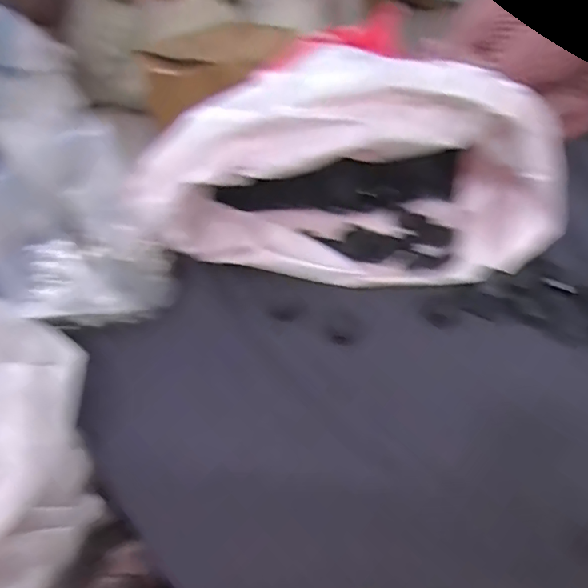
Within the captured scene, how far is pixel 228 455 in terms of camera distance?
451 millimetres

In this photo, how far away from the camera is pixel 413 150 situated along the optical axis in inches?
20.45

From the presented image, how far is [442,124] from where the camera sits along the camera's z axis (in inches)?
19.41

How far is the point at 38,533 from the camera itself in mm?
413

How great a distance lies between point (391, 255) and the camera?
63.7 cm

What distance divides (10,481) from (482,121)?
50.4 centimetres

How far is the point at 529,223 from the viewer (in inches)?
22.87

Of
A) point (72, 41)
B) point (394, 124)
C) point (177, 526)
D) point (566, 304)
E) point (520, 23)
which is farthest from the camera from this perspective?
point (72, 41)

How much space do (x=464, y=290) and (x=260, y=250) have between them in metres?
0.228

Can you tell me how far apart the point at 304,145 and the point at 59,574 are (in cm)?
42.1

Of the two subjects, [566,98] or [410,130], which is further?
[566,98]

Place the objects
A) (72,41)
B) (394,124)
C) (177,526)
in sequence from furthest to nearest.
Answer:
(72,41), (394,124), (177,526)

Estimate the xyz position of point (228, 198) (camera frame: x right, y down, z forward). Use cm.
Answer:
(-7.3, -10.6, 57.8)

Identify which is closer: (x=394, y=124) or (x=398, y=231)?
(x=394, y=124)

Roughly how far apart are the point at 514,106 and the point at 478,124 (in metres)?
0.042

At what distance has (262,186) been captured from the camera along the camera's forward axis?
0.603m

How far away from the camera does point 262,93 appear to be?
0.581m

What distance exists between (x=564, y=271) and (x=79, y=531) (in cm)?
54.3

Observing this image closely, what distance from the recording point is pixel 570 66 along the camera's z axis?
0.757m

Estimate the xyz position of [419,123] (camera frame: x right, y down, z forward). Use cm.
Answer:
(11.8, -16.0, 48.6)

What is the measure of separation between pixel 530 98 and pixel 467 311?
0.224 metres

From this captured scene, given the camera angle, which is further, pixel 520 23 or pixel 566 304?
pixel 520 23

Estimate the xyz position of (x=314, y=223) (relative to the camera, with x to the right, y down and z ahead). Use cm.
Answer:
(2.5, -8.7, 63.6)
